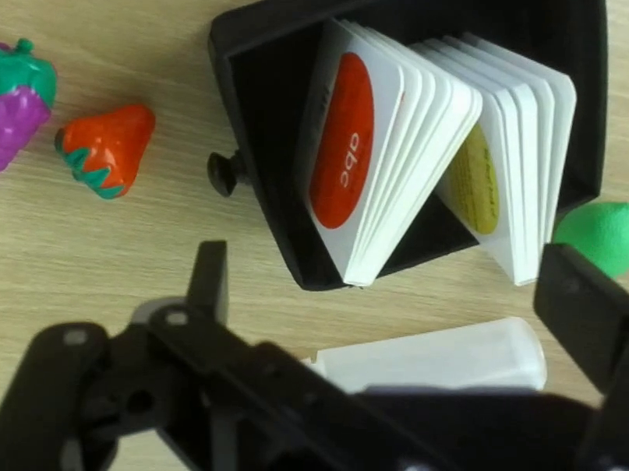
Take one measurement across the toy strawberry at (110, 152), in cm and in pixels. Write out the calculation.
Actual size ≈ 4.2 cm
Edges: (100, 114), (123, 195)
Apparent size = √((123 − 100)² + (195 − 114)²) = 84 px
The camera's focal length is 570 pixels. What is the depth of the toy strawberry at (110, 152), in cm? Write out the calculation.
Depth = focal length × actual size ÷ apparent size = 570 × 4.2 ÷ 84 = 28.5 cm
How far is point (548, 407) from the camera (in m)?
0.093
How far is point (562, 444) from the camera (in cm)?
8.4
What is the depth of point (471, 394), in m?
0.096
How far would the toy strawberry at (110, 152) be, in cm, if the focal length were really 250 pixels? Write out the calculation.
Depth = focal length × actual size ÷ apparent size = 250 × 4.2 ÷ 84 = 12.5 cm
